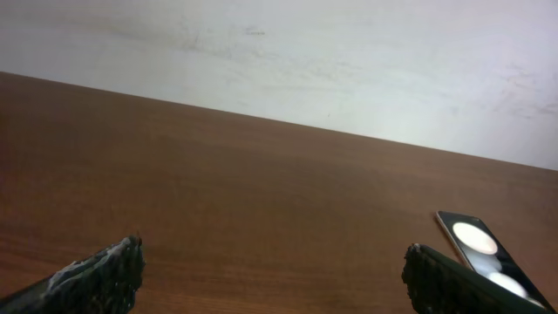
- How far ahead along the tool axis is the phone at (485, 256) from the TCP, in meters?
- About 0.202 meters along the axis.
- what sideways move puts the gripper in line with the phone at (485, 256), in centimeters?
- Close to 27.0 centimeters to the right.
